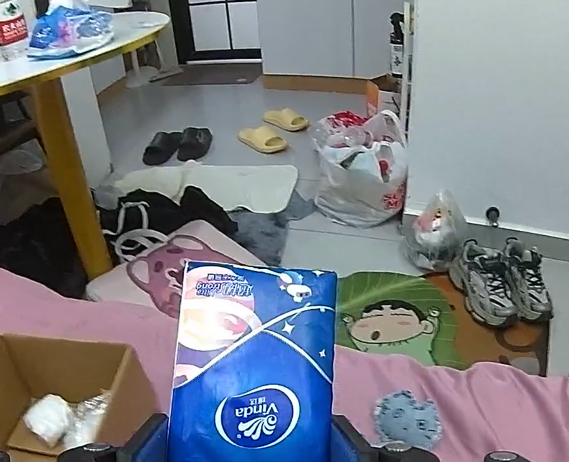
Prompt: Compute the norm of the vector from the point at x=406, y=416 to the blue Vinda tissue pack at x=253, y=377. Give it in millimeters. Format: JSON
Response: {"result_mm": 329}

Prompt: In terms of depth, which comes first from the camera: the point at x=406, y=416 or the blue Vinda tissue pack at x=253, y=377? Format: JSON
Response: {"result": "blue Vinda tissue pack"}

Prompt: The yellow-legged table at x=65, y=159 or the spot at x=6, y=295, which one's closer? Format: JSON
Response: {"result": "spot at x=6, y=295"}

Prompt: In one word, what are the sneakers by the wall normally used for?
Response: Walking

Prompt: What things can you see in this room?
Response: I can see a tissue pack, a cardboard box, a pink cover, a table, slippers, sneakers, mats and plastic bags.

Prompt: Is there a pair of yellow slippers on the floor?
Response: Yes, a pair of yellow slippers is on the floor.

